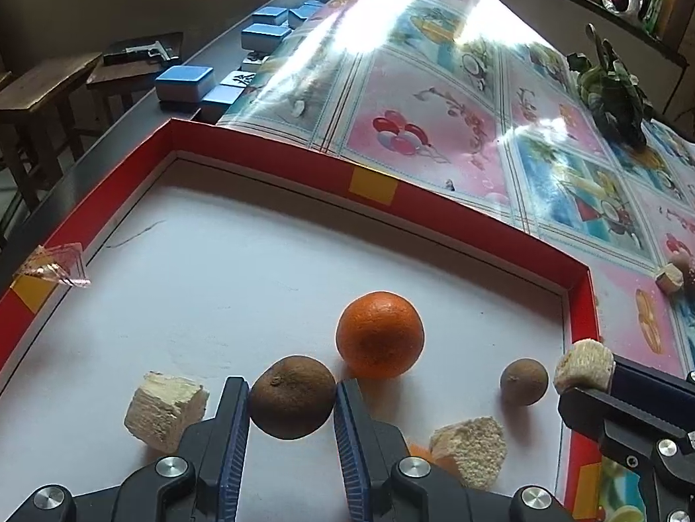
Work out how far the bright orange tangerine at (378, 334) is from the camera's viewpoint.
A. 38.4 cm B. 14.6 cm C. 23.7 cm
B

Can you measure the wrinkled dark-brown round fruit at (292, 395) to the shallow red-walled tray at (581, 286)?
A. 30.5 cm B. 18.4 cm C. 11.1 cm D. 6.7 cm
B

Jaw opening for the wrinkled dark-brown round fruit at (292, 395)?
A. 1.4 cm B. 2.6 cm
B

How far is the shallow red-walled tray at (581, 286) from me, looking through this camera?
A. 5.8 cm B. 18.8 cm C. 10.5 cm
B

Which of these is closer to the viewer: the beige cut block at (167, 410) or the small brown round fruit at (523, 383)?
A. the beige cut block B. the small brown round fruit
A

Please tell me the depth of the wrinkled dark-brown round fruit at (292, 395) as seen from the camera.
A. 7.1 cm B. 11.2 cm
B

